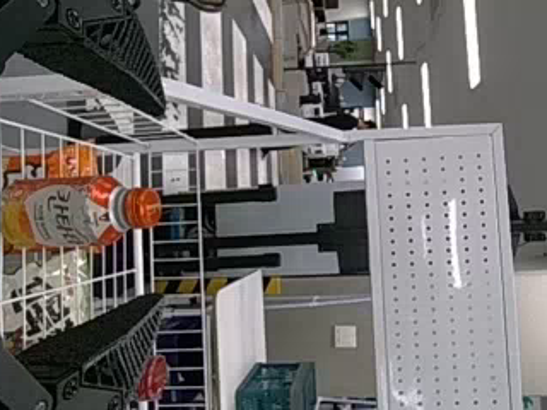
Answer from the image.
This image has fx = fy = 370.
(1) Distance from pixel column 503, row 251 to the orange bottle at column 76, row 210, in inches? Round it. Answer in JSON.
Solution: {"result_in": 20}
